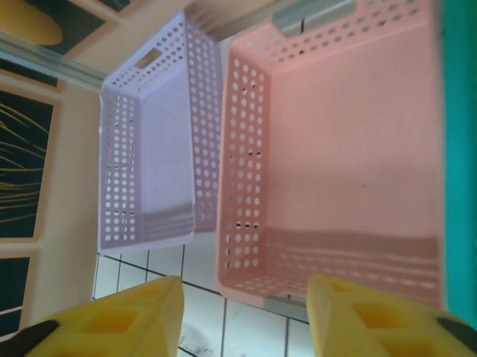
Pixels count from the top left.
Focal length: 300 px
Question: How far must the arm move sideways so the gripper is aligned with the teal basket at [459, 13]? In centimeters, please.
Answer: Right 13.4 cm

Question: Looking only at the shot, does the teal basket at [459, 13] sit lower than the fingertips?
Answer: No

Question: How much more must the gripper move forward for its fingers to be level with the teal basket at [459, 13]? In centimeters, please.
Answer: 14.1 cm

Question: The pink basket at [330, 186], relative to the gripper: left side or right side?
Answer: Right

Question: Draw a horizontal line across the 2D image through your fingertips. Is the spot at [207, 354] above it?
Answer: No

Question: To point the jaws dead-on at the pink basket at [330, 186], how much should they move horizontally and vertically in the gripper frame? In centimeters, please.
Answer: Right 10.0 cm and down 7.9 cm

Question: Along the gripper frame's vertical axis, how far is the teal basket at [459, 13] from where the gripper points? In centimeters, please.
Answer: Up 8.5 cm

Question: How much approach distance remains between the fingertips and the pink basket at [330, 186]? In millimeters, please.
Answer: 223 mm

